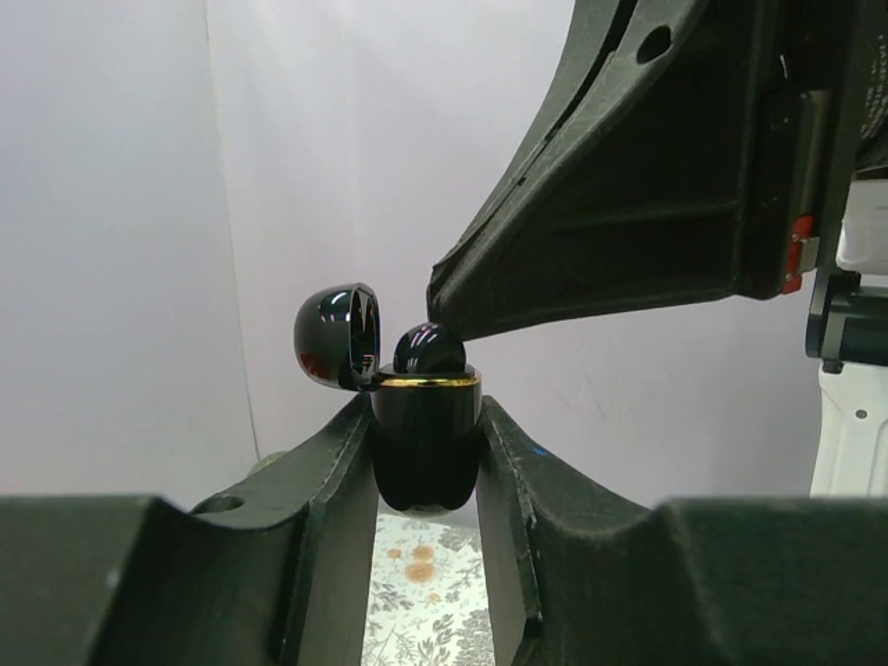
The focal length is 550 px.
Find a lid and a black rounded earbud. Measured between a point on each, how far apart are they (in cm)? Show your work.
Lid: pixel (337, 336), depth ≈ 10.1 cm
Black rounded earbud: pixel (428, 347), depth ≈ 11.2 cm
Difference across the image ≈ 1.7 cm
Depth difference = 11.2 − 10.1 = 1.1 cm
Total distance = √(difference across the image² + depth difference²) = √(1.7² + 1.1²) = 2.0 cm
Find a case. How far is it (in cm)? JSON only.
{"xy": [423, 465], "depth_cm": 10.7}
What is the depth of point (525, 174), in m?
0.132
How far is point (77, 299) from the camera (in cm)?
67.3
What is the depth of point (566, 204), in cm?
12.9
